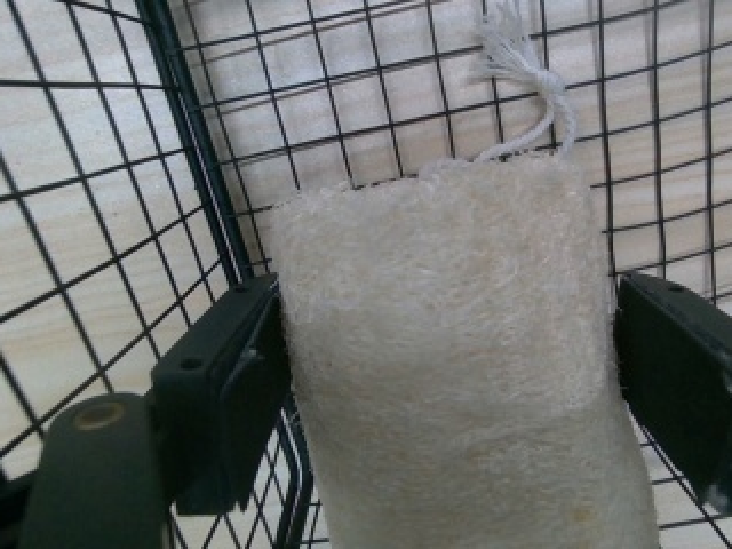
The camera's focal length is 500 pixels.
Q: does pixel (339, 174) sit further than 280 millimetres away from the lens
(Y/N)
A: N
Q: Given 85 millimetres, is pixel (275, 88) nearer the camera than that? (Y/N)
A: N
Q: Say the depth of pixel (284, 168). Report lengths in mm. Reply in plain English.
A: Depth: 126 millimetres.
